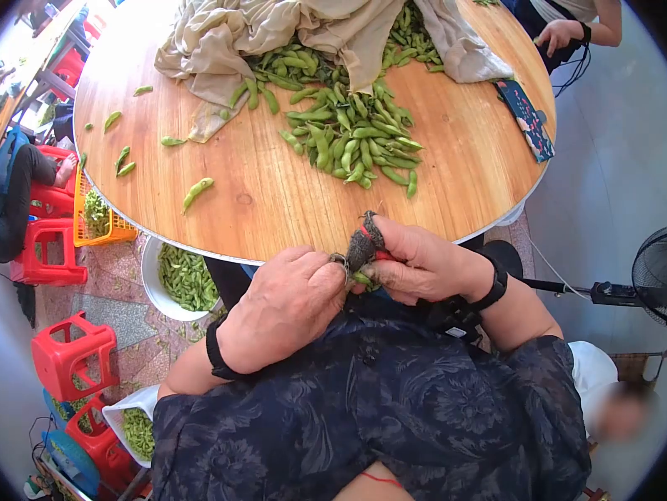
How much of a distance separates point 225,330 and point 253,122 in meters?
0.248

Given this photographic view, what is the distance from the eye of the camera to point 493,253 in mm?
1112

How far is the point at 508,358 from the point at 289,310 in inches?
10.09

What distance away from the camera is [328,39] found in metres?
0.246

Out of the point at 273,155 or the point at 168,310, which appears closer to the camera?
the point at 273,155

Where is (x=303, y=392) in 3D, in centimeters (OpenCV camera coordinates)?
(-2.5, 12.1, 19.3)

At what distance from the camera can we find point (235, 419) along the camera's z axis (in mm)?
176

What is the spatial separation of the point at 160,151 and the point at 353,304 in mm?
359

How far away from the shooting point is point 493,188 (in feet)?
1.032

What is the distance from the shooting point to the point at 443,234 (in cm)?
30.6

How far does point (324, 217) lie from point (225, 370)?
0.197 metres

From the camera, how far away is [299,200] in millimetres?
290

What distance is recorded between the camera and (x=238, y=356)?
0.666 ft

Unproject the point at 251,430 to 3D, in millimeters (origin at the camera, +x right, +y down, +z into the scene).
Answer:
(-66, 148, 165)

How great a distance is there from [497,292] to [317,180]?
0.787 feet

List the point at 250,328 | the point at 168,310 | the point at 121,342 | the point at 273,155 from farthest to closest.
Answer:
the point at 121,342 → the point at 168,310 → the point at 273,155 → the point at 250,328

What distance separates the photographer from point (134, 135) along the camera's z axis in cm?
26.7

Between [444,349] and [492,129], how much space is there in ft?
1.117

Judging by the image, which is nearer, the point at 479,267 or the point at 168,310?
the point at 479,267

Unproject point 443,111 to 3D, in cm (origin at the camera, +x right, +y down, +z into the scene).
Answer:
(16.2, -20.3, 30.9)

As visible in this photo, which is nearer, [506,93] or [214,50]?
[214,50]

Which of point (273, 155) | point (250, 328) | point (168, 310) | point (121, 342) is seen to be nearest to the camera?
point (250, 328)

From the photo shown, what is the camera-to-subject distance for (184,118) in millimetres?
277
